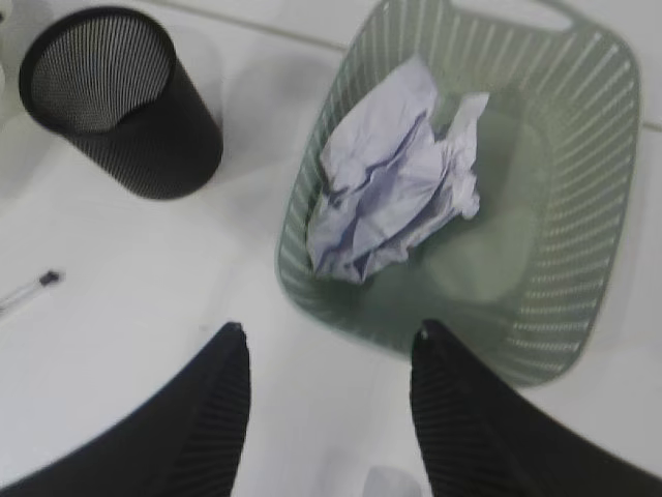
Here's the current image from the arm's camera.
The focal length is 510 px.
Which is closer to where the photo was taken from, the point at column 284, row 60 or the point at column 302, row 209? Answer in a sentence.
Of the point at column 302, row 209 and the point at column 284, row 60, the one nearer the lens is the point at column 302, row 209.
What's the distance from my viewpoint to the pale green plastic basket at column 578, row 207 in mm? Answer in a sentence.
The distance between the camera and the pale green plastic basket at column 578, row 207 comes out to 299 mm.
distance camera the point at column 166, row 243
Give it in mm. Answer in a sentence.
The point at column 166, row 243 lies at roughly 344 mm from the camera.
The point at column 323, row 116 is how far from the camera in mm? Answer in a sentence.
Looking through the camera, the point at column 323, row 116 is about 271 mm away.
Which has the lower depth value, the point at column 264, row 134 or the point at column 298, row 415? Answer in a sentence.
Checking the point at column 264, row 134 against the point at column 298, row 415, the one with less depth is the point at column 298, row 415.
